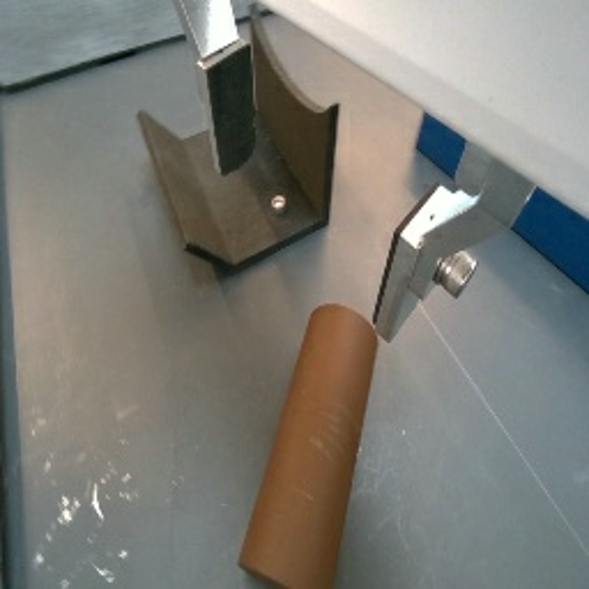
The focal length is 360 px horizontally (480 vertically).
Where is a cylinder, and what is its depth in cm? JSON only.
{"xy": [293, 539], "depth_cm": 14.0}
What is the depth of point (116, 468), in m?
0.192
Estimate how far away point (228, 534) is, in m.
0.177
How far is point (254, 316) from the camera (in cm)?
23.5
